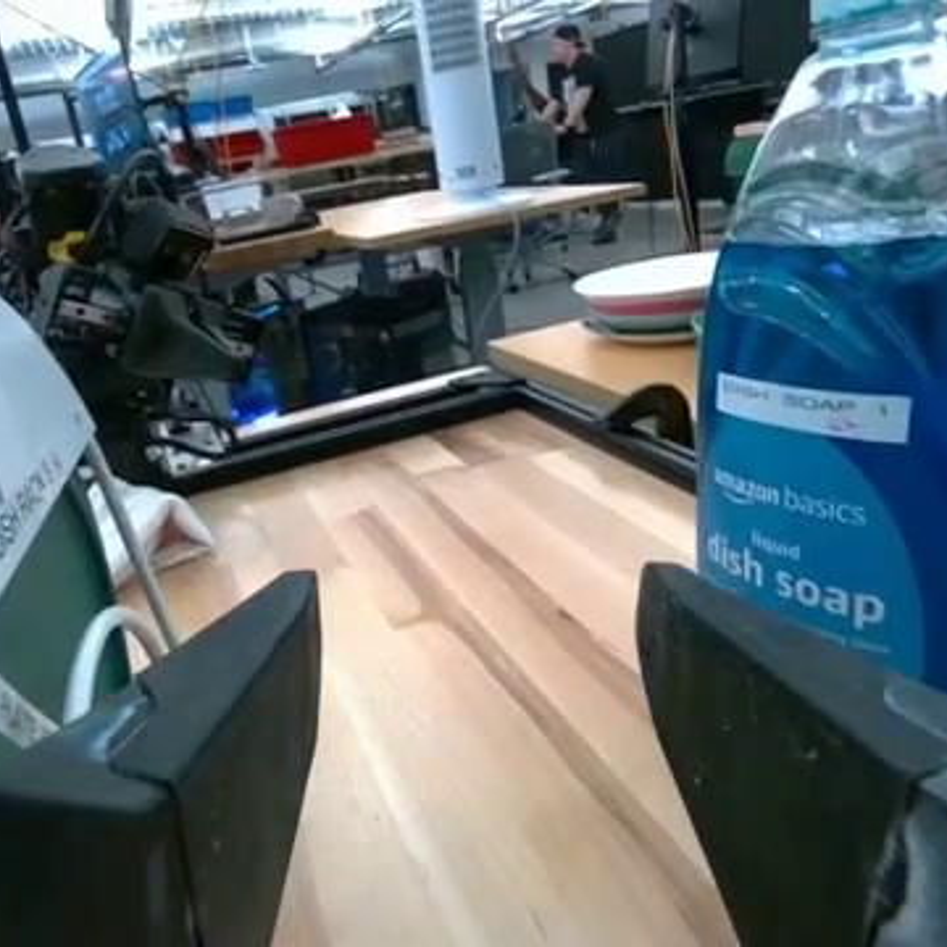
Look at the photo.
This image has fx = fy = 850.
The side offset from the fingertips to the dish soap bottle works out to 11.2 centimetres to the right.
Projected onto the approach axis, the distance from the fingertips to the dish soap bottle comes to 11.0 centimetres.
